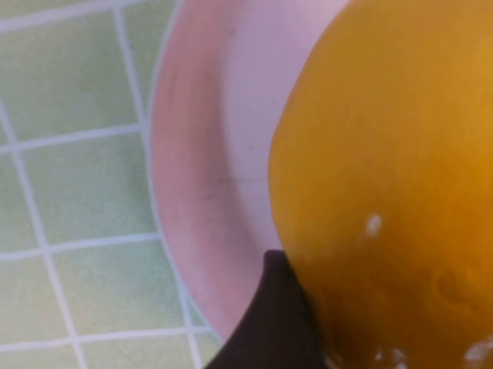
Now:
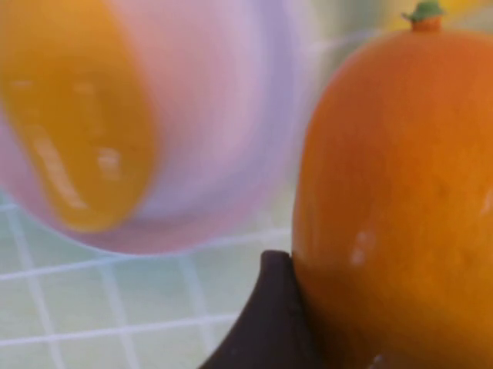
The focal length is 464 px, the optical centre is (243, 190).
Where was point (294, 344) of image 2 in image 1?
on the gripper
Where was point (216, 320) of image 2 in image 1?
out of view
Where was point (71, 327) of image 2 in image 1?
out of view
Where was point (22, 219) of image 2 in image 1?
[214, 334]
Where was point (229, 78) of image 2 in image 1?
out of view
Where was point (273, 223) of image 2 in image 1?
out of view
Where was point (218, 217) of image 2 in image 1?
out of view
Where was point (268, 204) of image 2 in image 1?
out of view
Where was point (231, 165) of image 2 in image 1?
out of view
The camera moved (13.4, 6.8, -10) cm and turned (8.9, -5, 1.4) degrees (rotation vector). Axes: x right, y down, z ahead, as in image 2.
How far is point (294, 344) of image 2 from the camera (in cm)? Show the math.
Same point in image 1: it moves with the camera, so can't triangulate
Estimated depth ≈ 7.3 cm
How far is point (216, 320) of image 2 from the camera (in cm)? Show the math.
Same point in image 1: out of view, so can't triangulate
Estimated depth ≈ 25.2 cm
